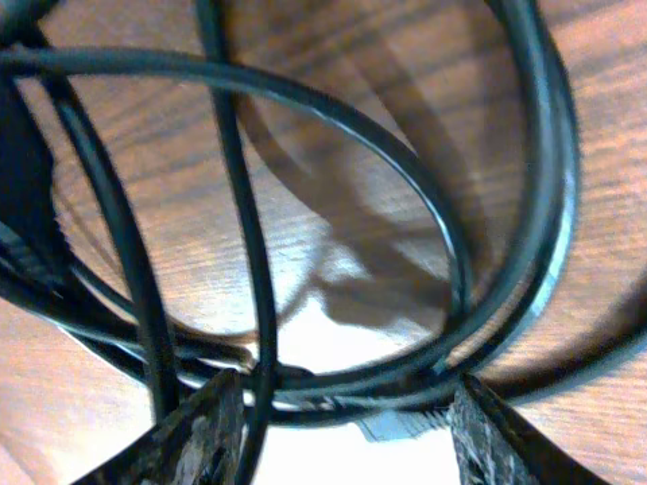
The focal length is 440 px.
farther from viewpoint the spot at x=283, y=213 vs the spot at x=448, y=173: The spot at x=283, y=213
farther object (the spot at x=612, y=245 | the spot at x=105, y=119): The spot at x=105, y=119
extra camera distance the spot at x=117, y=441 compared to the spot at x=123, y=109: 9 inches
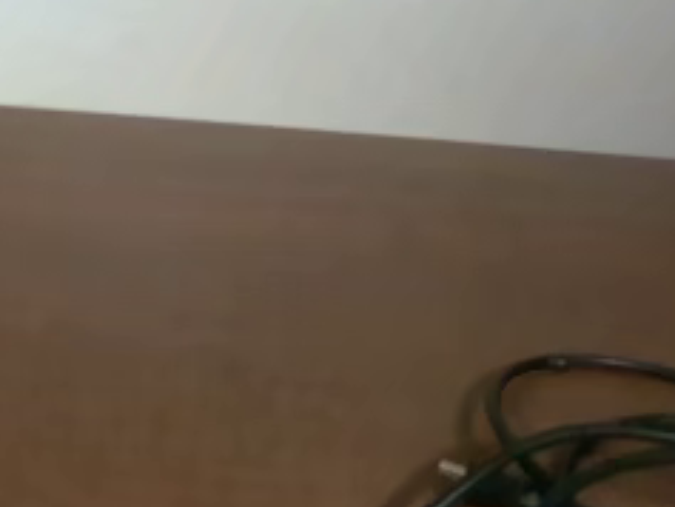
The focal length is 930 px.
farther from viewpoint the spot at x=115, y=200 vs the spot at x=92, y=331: The spot at x=115, y=200
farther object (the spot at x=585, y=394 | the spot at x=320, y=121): The spot at x=320, y=121
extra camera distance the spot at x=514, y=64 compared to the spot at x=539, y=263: 4 inches
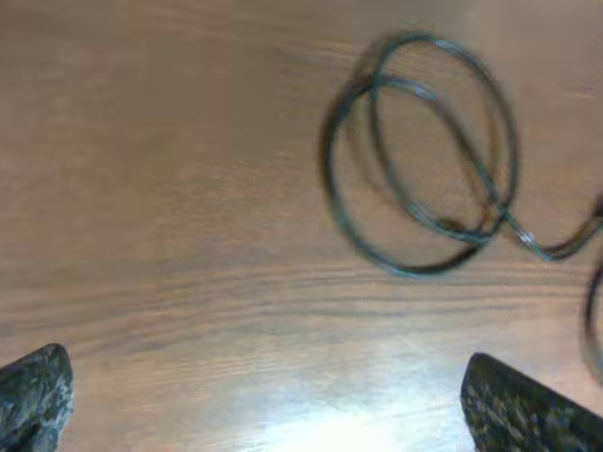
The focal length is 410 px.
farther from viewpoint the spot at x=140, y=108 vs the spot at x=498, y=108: The spot at x=498, y=108
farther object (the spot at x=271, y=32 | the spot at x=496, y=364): The spot at x=271, y=32
